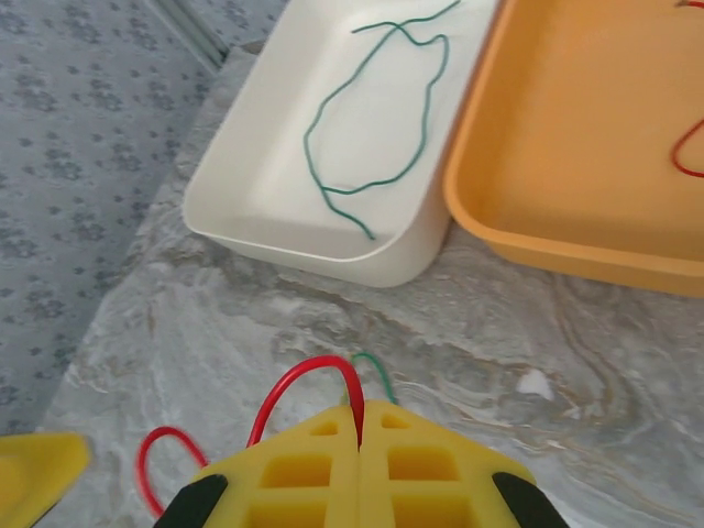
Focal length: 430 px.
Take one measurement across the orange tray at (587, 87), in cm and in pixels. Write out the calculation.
Real span ≈ 15.6 cm
Edge pixels: (450, 148), (671, 148)
Span in pixels = 671 − 450 = 221 px
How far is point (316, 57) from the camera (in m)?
0.523
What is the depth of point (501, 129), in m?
0.339
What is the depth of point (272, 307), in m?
0.412
